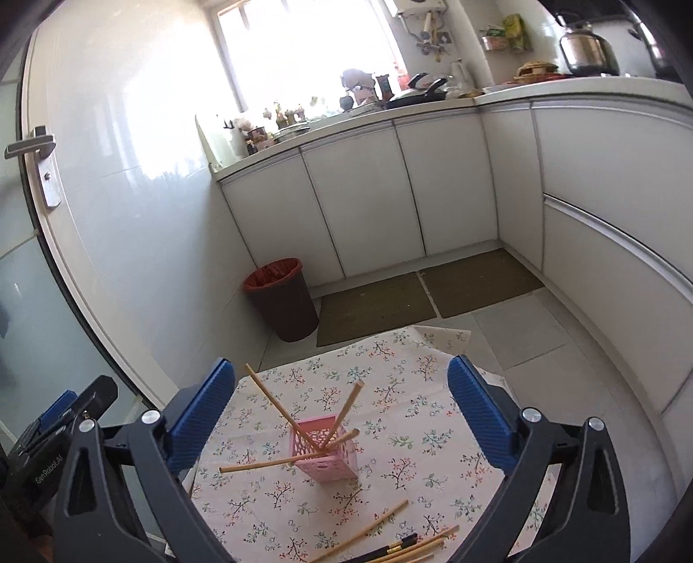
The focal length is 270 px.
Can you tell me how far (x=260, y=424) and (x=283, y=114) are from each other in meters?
1.66

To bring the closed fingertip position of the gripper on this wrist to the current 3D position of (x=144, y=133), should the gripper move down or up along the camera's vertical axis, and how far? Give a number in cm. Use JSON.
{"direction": "up", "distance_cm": 54.5}

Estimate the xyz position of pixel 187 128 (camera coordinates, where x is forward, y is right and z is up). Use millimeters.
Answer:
(847, -656, 669)

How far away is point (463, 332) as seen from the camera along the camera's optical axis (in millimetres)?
614

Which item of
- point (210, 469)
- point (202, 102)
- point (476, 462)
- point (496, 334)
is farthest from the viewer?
point (202, 102)

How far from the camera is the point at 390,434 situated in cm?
39.6

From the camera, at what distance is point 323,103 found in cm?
139.3

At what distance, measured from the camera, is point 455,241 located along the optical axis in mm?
1195

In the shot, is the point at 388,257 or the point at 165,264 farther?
the point at 388,257

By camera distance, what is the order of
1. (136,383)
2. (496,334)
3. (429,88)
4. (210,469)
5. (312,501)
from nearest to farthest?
(312,501) < (136,383) < (210,469) < (496,334) < (429,88)

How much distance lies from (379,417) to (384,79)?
166.7 centimetres

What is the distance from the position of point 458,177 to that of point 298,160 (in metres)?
0.70

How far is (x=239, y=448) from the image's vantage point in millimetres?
444

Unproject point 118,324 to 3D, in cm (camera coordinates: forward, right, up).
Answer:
(36.8, -42.0, -7.1)

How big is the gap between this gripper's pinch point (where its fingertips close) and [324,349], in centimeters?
94.5

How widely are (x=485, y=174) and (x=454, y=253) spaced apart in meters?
0.42

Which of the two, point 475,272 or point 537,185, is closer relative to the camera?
point 537,185

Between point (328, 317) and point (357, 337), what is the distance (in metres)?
0.22

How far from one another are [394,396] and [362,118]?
99.5 centimetres

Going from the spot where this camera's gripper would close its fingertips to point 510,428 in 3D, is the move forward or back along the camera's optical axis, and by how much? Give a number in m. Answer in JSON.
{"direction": "back", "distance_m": 0.068}

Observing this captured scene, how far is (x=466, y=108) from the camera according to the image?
2.844 ft

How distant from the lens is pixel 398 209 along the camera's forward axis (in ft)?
3.69

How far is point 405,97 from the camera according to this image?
1.00 m

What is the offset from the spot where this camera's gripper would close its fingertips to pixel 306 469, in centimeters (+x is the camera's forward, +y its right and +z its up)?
(18.9, -5.2, -22.7)

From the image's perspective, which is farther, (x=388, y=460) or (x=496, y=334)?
(x=496, y=334)

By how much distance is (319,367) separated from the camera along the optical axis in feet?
1.90

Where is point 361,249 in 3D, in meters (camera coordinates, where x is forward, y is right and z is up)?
(1.230, 0.088, 0.173)
